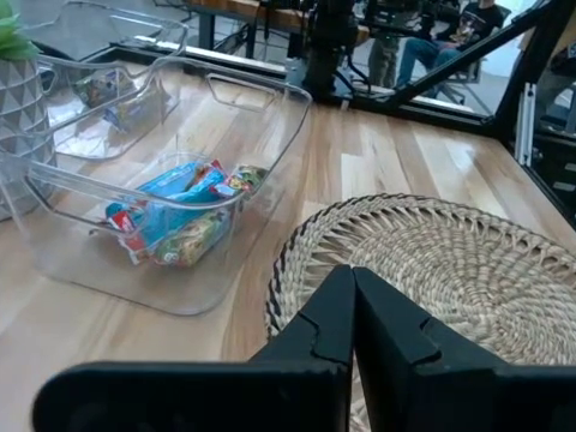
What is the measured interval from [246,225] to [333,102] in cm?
41.9

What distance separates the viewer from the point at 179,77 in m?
0.70

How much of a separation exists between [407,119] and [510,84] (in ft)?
0.65

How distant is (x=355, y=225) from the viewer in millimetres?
399

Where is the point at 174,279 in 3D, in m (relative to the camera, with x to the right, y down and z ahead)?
(-0.088, 0.049, 0.312)

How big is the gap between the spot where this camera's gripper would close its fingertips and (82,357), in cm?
21.5

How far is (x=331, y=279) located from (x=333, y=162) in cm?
44.0

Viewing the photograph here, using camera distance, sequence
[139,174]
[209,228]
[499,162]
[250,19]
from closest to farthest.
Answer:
1. [209,228]
2. [139,174]
3. [499,162]
4. [250,19]

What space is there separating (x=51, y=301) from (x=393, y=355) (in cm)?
28.4

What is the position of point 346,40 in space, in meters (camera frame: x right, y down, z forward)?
(0.100, -0.301, 0.658)

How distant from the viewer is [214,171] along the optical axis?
393mm

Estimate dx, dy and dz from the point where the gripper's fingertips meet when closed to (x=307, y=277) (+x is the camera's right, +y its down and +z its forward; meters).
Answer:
(-0.003, 0.032, 0.220)

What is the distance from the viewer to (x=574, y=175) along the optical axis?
28.92 inches

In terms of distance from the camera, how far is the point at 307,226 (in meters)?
0.39

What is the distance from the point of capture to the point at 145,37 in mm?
808

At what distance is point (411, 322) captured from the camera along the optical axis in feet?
0.23

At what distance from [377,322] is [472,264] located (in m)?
0.35

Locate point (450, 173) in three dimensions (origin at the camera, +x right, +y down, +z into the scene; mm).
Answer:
(241, -63, 556)

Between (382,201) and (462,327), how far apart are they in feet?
0.58

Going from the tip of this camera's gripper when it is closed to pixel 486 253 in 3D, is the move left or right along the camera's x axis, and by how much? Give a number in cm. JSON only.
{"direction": "right", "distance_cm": 19.1}

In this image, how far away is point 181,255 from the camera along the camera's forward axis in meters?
0.31

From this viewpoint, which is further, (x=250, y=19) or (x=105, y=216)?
(x=250, y=19)

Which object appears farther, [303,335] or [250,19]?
[250,19]

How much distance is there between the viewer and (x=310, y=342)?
63 mm

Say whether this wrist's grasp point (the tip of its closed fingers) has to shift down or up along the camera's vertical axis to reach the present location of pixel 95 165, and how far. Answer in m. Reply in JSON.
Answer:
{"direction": "up", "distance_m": 0.074}

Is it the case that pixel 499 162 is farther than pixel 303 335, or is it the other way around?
pixel 499 162

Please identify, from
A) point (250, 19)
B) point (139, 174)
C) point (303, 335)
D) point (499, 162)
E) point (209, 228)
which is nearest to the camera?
point (303, 335)
